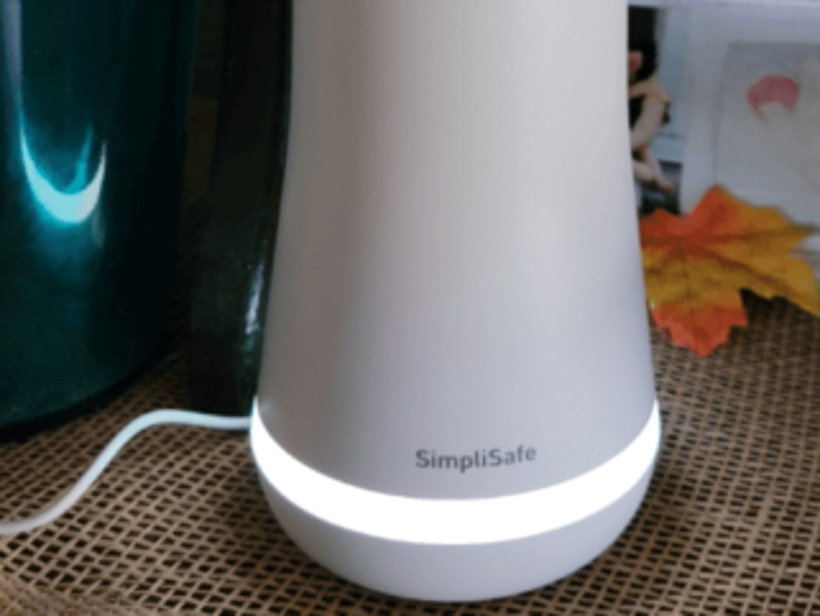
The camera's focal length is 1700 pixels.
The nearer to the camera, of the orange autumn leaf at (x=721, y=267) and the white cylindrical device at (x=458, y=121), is the white cylindrical device.
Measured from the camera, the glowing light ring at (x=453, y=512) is 15 inches away.
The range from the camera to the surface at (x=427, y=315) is 14 inches.
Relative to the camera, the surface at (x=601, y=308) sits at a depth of 15 inches.
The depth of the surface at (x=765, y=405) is 18 inches.
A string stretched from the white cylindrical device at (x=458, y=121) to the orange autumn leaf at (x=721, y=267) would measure 6 inches.
